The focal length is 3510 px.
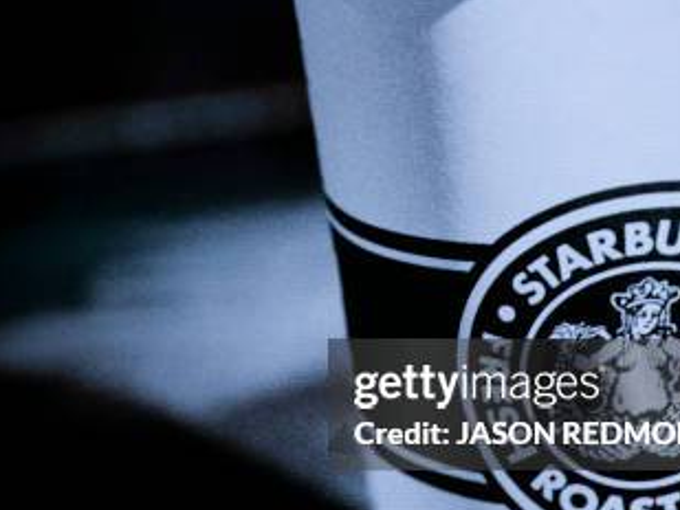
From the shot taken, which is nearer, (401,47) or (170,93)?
(401,47)

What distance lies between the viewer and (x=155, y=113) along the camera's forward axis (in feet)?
22.2

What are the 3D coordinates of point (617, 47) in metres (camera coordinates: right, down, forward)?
(0.45, -0.34, 5.69)

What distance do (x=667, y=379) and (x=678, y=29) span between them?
0.61 meters

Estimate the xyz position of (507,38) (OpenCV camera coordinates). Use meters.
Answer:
(0.26, -0.34, 5.49)

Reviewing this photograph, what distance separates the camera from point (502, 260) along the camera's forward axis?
5.96m

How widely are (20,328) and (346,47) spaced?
145cm

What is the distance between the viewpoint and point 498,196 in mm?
5725

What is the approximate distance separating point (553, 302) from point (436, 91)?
569 mm

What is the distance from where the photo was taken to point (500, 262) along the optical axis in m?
5.96

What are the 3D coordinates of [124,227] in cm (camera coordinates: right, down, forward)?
(-42, -5, 681)

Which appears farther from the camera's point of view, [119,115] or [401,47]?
[119,115]

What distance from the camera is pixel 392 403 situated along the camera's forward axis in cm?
626

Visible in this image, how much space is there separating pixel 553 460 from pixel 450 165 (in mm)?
646

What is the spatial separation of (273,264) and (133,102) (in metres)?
0.52

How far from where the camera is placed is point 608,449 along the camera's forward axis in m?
5.94

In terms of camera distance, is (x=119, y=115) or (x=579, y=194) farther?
(x=119, y=115)

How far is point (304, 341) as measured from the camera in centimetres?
644

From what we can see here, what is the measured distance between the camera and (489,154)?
561 cm

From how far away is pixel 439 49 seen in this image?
18.3 ft

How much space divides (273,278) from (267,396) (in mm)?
221
